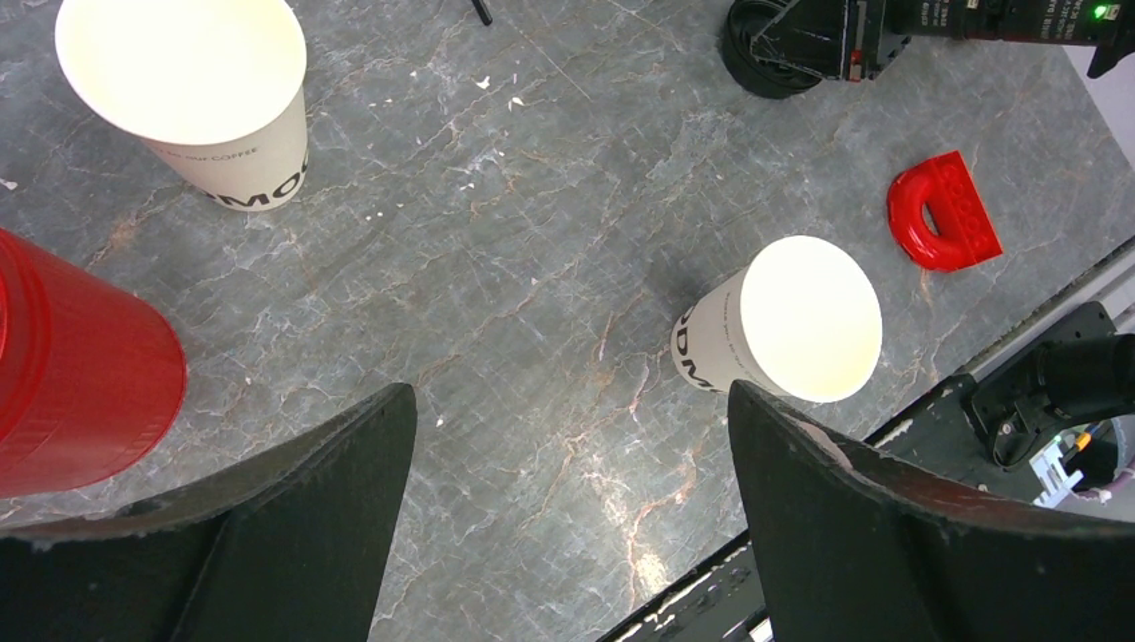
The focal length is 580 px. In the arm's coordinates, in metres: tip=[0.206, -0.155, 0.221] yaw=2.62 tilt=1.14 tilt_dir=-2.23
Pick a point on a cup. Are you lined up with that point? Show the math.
Cup: pixel (182, 67)
Going straight down, the gripper lands at: (472, 433)
Offset right in the image ≈ -0.136 m
Offset up in the image ≈ 0.141 m
Image right, in the arm's axes = (cos(yaw), sin(yaw)) = (cos(2.62), sin(2.62)) = (-0.867, 0.498)
Image up, in the arm's axes = (-sin(yaw), cos(yaw)) = (-0.498, -0.867)
Move = offset right × image right + offset up × image up = -0.136 × (-0.867, 0.498) + 0.141 × (-0.498, -0.867) = (0.048, -0.190) m
New position = tip + move = (0.206, -0.155) + (0.048, -0.190) = (0.254, -0.345) m
Length of the move = √(0.048² + (-0.190)²) = 0.196 m
Lined up (within 0.02 m)? 0.196 ≥ 0.02, so no
